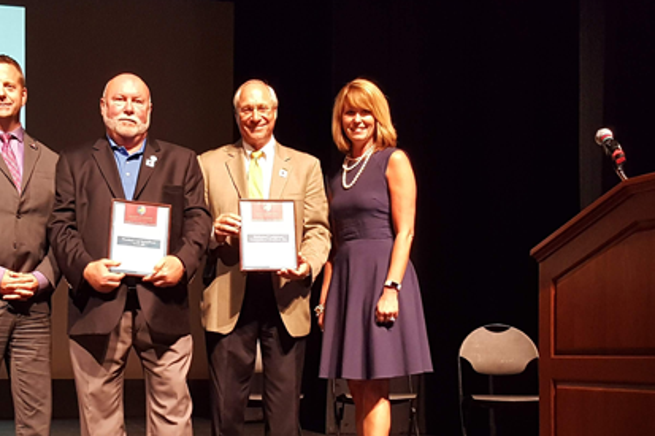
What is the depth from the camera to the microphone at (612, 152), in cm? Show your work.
Edge pixels: (596, 131), (627, 178)
Physical size parallel to the image plane ≈ 15.7 cm
Apparent size = √((627 − 596)² + (178 − 131)²) = 56 px
Focal length ≈ 870 px
Distance = focal length × physical size ÷ apparent size = 870 × 15.7 ÷ 56 = 243.9 cm
